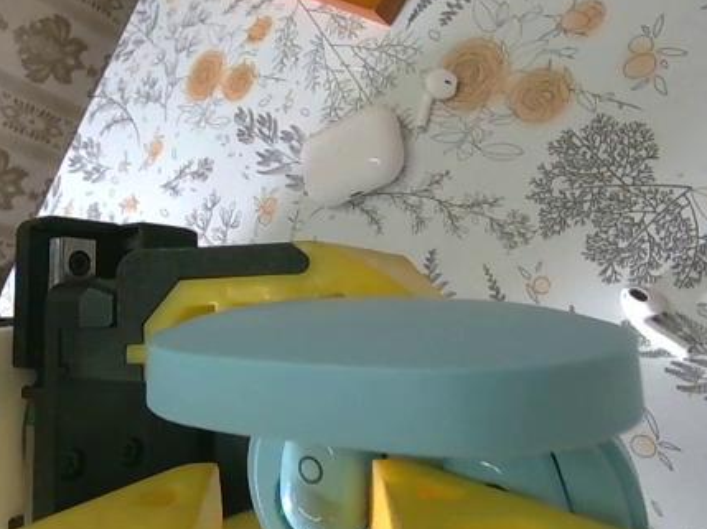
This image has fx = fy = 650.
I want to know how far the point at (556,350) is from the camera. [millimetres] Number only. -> 64
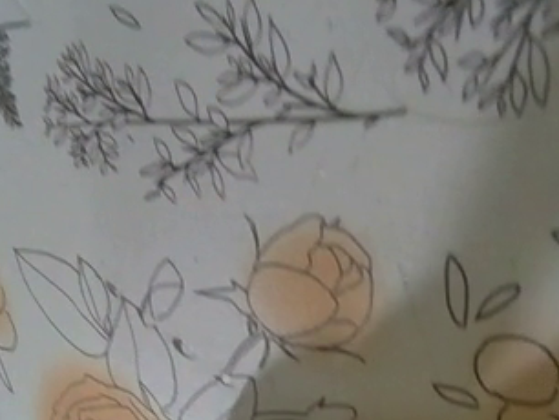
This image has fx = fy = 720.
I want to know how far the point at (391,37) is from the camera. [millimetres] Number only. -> 76
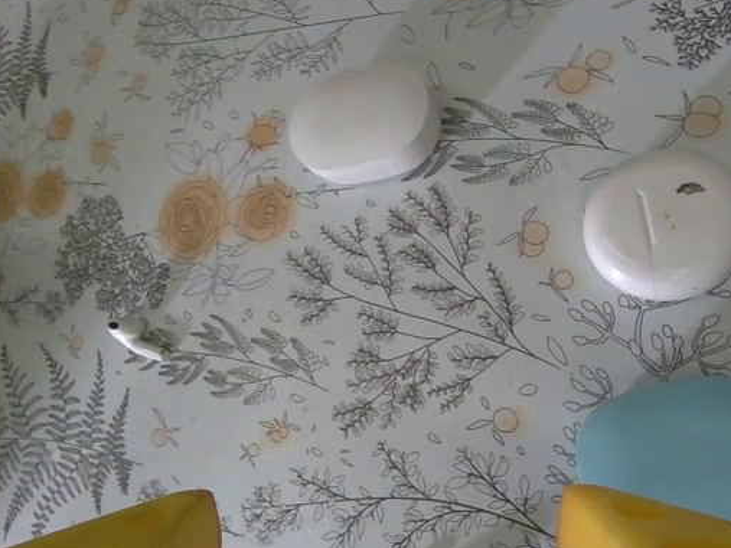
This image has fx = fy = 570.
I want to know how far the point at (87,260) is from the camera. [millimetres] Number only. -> 300
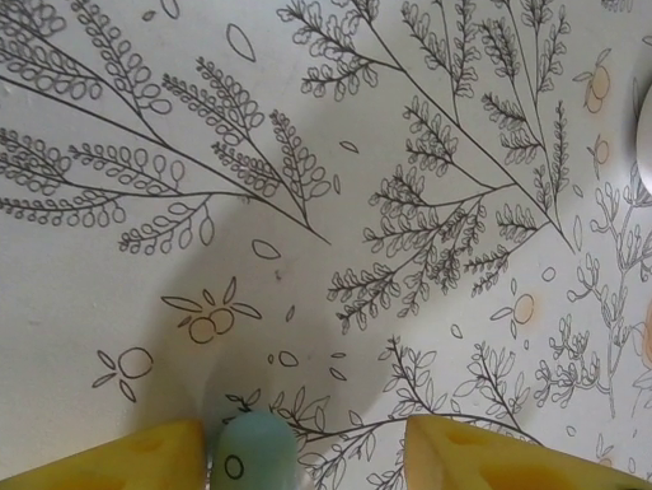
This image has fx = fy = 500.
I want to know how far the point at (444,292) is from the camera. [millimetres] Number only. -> 125
